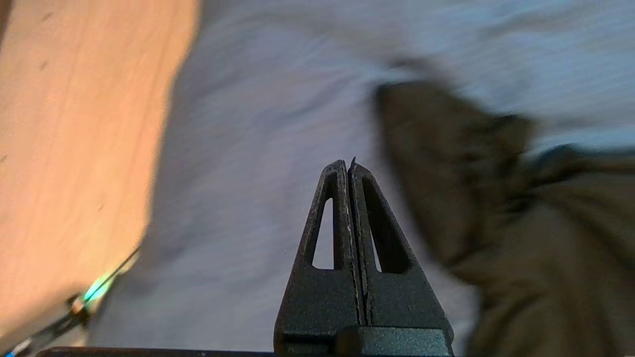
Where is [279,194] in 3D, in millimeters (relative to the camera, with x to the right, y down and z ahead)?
(-30, 8, 244)

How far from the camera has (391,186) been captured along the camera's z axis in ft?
0.83

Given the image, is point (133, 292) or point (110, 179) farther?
point (110, 179)

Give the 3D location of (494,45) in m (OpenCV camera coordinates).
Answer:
(0.143, -0.112, 0.260)

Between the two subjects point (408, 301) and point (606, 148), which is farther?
point (606, 148)

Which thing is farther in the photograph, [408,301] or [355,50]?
[355,50]

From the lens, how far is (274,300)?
0.24 meters

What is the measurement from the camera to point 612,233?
274mm

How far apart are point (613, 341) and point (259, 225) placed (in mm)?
311

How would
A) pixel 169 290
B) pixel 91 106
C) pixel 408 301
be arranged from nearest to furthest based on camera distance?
pixel 408 301
pixel 169 290
pixel 91 106

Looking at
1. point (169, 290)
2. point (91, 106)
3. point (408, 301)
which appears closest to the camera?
point (408, 301)

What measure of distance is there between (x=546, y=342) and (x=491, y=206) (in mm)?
122

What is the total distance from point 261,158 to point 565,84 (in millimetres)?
259

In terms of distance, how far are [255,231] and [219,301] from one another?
0.06 metres

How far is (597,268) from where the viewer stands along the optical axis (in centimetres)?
27.2

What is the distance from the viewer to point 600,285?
0.891ft

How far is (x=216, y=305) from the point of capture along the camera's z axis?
239 millimetres

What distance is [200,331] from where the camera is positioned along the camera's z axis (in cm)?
23.9

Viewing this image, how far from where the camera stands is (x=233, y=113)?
0.776 ft

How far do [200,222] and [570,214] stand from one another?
0.30m

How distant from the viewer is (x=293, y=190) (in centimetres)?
24.6

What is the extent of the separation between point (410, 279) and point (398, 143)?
179 millimetres

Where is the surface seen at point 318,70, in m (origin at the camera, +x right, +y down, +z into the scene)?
(0.000, -0.086, 0.245)
